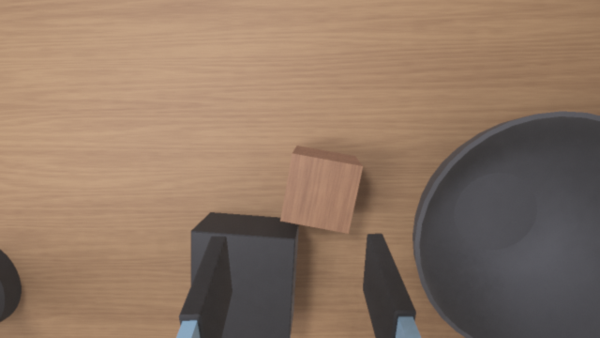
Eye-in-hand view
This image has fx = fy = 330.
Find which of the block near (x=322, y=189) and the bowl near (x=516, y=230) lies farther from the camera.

The bowl.

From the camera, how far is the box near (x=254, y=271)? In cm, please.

24.7 cm.

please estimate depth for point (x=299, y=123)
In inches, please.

10.7 in.

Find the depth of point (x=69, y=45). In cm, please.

27.1 cm.

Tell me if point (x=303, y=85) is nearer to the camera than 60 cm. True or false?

True.

